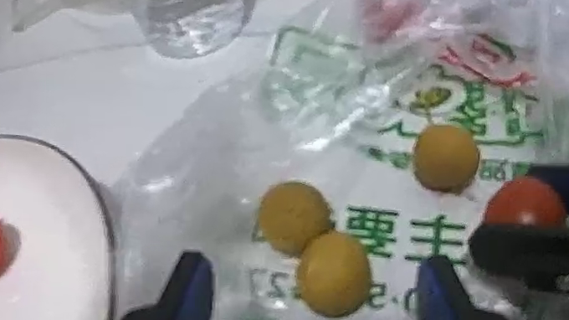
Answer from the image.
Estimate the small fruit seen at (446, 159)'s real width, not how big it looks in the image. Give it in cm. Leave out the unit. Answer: 2.7
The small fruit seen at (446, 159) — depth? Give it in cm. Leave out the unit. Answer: 18.8
